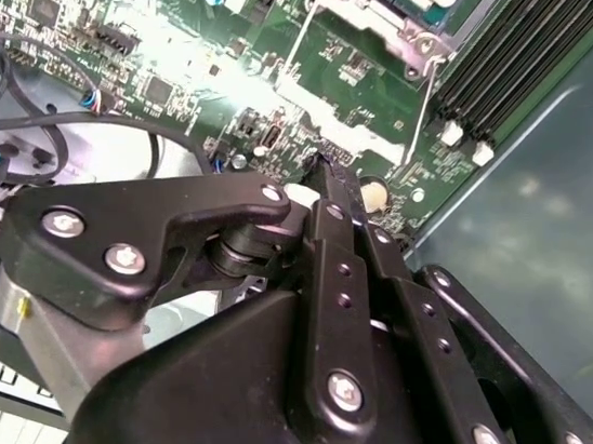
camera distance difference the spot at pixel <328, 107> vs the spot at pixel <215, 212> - 0.116 m
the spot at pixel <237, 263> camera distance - 0.113 m
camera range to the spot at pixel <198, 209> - 0.097 m
